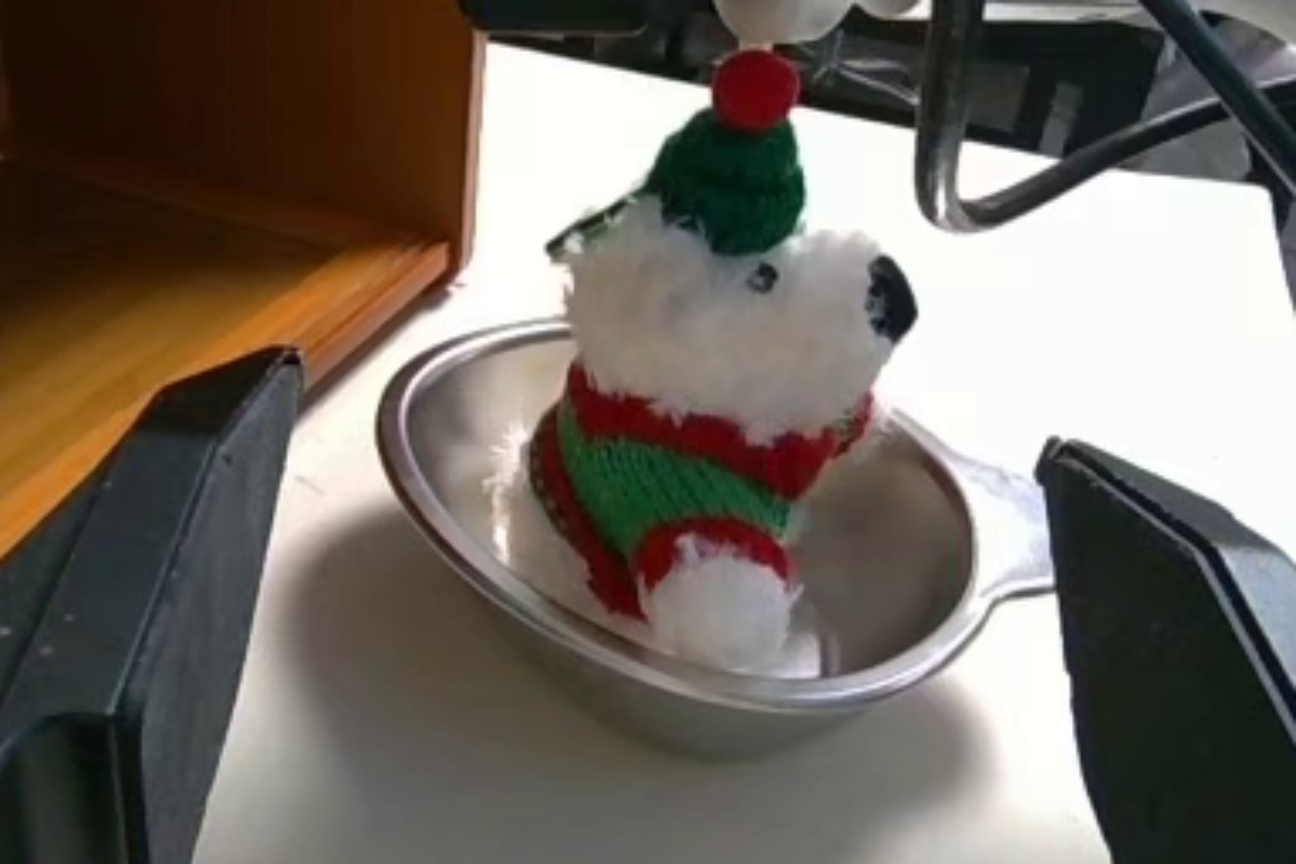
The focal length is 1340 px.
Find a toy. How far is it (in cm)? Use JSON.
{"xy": [737, 335], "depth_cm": 24.5}
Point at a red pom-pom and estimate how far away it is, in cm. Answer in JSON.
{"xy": [757, 86], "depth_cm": 20.4}
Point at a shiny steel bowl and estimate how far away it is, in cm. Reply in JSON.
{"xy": [916, 538], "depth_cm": 29.8}
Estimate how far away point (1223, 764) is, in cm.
7.9
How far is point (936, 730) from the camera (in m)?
0.285
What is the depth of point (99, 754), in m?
0.067
